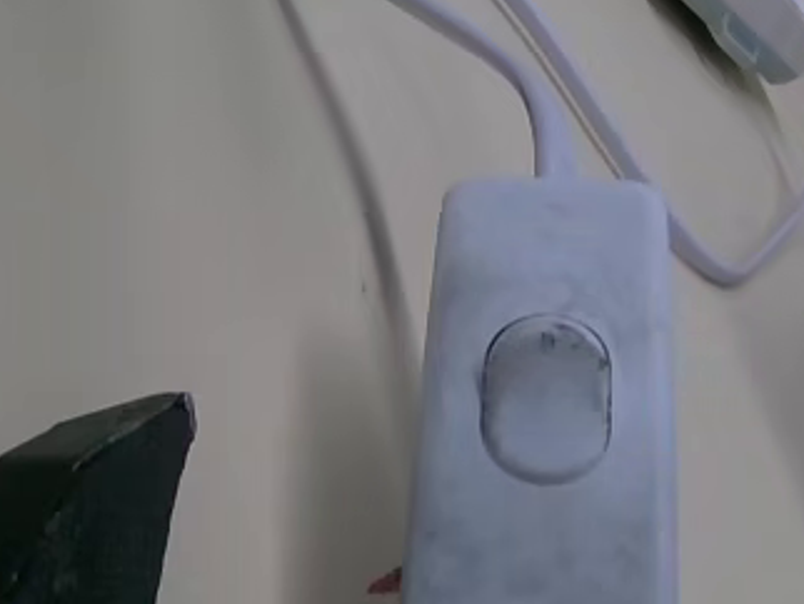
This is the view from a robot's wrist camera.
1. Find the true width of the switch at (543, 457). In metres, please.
The switch at (543, 457) is roughly 0.013 m across.
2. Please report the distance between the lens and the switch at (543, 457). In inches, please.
The distance between the lens and the switch at (543, 457) is 3.8 in.
